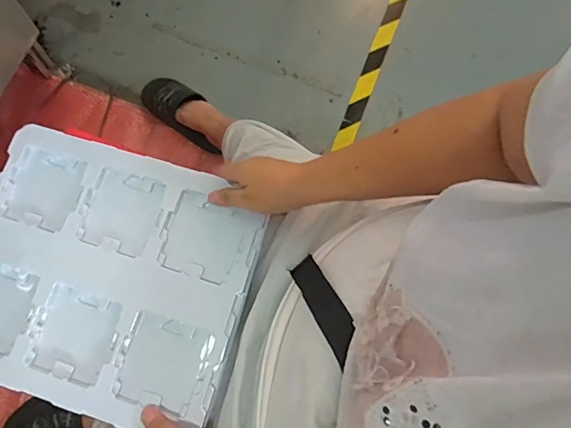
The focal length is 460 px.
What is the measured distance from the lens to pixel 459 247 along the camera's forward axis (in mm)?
228

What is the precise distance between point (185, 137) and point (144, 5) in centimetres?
41.0

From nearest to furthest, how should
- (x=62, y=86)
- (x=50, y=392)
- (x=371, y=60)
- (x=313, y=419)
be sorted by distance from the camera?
(x=313, y=419) → (x=50, y=392) → (x=62, y=86) → (x=371, y=60)

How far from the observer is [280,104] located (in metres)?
1.134

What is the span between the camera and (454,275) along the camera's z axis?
0.221 metres

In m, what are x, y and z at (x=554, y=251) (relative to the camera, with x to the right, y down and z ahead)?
(0.100, 0.014, 0.181)

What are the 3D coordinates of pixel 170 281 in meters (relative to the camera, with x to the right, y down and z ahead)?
(-0.127, 0.073, 0.498)

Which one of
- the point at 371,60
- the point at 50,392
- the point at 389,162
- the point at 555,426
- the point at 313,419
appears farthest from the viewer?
the point at 371,60

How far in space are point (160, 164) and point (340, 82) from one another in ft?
2.483

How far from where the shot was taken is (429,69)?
123.6 cm

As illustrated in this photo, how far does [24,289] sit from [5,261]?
0.041 metres

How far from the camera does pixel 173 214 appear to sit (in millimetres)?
514

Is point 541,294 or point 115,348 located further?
point 115,348

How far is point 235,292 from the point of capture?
0.499 m

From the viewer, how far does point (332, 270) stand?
0.377 meters

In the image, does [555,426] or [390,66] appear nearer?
[555,426]

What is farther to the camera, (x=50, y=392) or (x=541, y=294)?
(x=50, y=392)

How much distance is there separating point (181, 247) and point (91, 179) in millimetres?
136

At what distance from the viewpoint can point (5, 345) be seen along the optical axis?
18.92 inches

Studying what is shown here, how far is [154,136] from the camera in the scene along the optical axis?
1.078m

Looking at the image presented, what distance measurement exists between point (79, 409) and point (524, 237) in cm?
45.7

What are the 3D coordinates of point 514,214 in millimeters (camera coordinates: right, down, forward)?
(97, -1, 204)

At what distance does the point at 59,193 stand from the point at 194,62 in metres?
0.718
